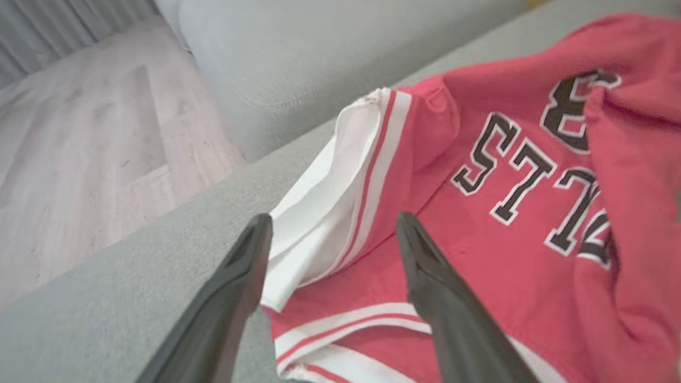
If I'm looking through this camera, how far away is the garment located at (530, 209)? (in inches) No need to be exact. -> 7
Distance from the garment located at (530, 209) to the spot at pixel (336, 265)? (in inches) No need to be exact. -> 5
Can you see whether the spot at pixel (94, 22) or the white sleeve located at (318, 196) is farther from the camera? -> spot at pixel (94, 22)
ok so the spot at pixel (336, 265) and the spot at pixel (18, 73), which one is further away from the camera in this shot -> spot at pixel (18, 73)
From the camera, how far is the spot at pixel (305, 97)? (in inches) No need to be exact. -> 19
What's the camera depth reading for the spot at pixel (645, 133)? (in inches) No need to be exact. -> 7
